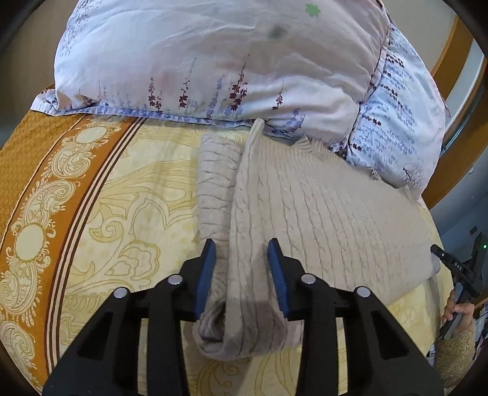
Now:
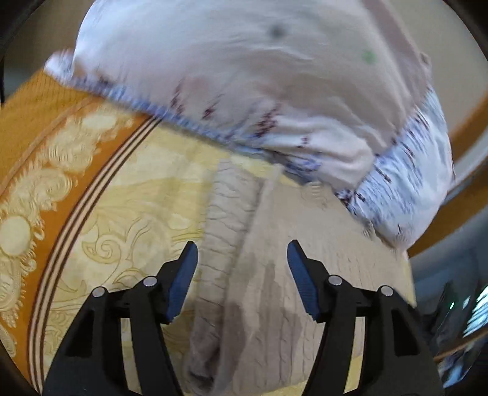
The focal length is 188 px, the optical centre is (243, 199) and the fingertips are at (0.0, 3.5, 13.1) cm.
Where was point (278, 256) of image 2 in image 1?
[273, 208]
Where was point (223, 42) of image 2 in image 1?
[177, 36]
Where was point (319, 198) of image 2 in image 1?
[311, 152]
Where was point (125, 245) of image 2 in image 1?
[126, 222]
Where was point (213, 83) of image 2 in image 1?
[179, 73]
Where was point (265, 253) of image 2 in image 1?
[258, 209]
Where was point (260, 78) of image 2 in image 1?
[217, 56]
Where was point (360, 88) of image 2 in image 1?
[315, 39]
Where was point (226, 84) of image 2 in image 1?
[189, 71]
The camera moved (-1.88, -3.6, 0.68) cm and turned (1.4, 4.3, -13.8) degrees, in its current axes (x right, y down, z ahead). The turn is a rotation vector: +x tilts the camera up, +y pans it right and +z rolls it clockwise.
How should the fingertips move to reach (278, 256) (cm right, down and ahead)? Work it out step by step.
Match in image 1: (273, 208)
Lens distortion: small
With the camera's turn undone = (273, 208) rotated by (-1.4, -4.3, 13.8) degrees = (255, 218)
Shift in y = 218 - 256 = -38 px
Pixels from centre = 218 - 199 = 19 px
Depth = (focal length × move down - pixels from centre × move ahead) / shift = (188 × (-3.6) - 19 × 0.68) / (-38) = (-676.8 - 12.92) / (-38) = -689.72 / (-38) = 18.2 cm
Right of the camera ≈ 3.5 cm
Down from the camera ≈ 5.8 cm
From the fingertips = (right, down, depth) - fingertips = (3.5, 5.8, 18.2) - (0.0, 3.5, 13.1) = (3.5, 2.3, 5.1) cm
Between the fingers? no
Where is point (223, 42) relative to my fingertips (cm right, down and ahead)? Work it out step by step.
Match in image 1: (177, 36)
Lens distortion: too large to triangulate
Estimated depth ≈ 12.2 cm
Right of the camera ≈ -1.7 cm
Down from the camera ≈ -13.9 cm
From the fingertips = (right, down, depth) - fingertips = (-1.7, -13.9, 12.2) - (0.0, 3.5, 13.1) = (-1.7, -17.4, -0.9) cm
Between the fingers? no
